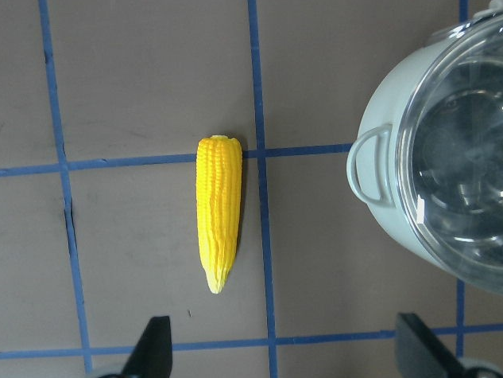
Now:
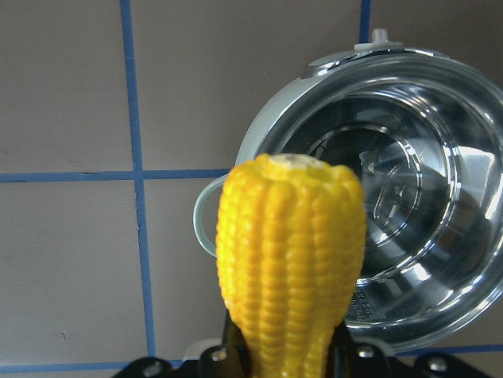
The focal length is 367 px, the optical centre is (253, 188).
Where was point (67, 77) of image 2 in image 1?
[200, 68]
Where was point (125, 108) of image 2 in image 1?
[251, 92]
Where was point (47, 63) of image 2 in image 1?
[184, 56]
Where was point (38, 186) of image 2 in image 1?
[171, 167]
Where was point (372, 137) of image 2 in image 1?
[483, 104]
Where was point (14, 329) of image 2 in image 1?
[142, 306]
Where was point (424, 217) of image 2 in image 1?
out of view
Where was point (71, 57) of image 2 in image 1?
[204, 50]
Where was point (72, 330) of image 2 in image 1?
[196, 306]
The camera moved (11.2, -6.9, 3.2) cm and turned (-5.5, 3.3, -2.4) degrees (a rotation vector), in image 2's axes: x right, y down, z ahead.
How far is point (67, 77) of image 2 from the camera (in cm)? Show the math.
In image 1: (200, 68)
Lens distortion: small
Corrected for the turn = (200, 68) rotated by (5.5, -3.3, 2.4) degrees = (182, 23)
Disparity in x = 182 - 67 = 115 px
Pixels from centre = 182 - 253 = -71 px
Depth = (focal length * move right - pixels from centre * move ahead) / disparity = (367 * 11.2 - (-71) * 3.2) / 115 = (4110.4 - (-227.2)) / 115 = 4337.6 / 115 = 37.7 cm
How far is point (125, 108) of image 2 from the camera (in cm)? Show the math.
In image 1: (251, 92)
Lens distortion: small
Corrected for the turn = (251, 92) rotated by (5.5, -3.3, 2.4) degrees = (234, 53)
Disparity in x = 234 - 125 = 109 px
Pixels from centre = 234 - 253 = -19 px
Depth = (focal length * move right - pixels from centre * move ahead) / disparity = (367 * 11.2 - (-19) * 3.2) / 109 = (4110.4 - (-60.8)) / 109 = 4171.2 / 109 = 38.3 cm
